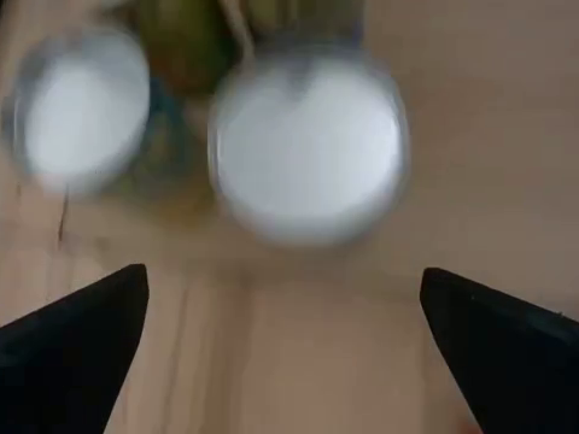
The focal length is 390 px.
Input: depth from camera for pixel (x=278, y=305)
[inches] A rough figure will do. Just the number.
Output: 10
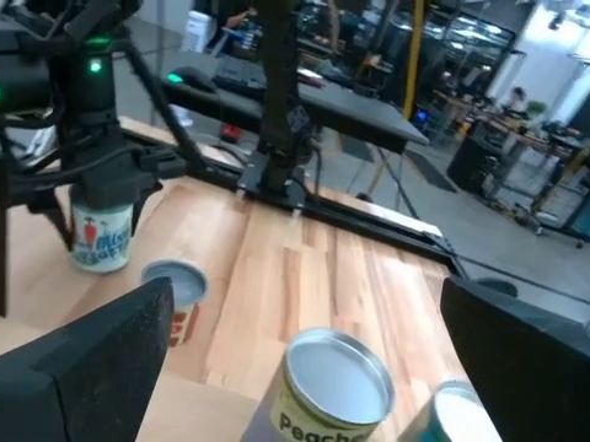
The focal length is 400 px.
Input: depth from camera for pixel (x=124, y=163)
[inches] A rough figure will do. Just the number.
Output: 15
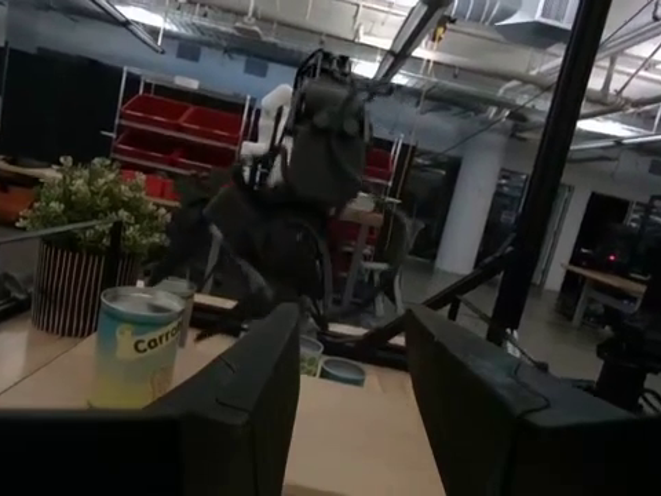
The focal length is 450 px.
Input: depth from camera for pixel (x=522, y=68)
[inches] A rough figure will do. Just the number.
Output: 155
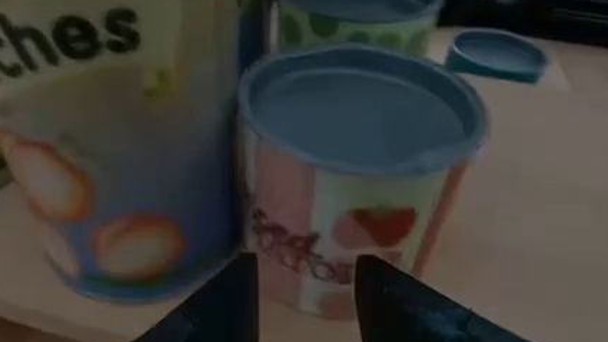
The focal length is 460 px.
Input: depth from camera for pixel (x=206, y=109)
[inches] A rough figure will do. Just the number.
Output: 4
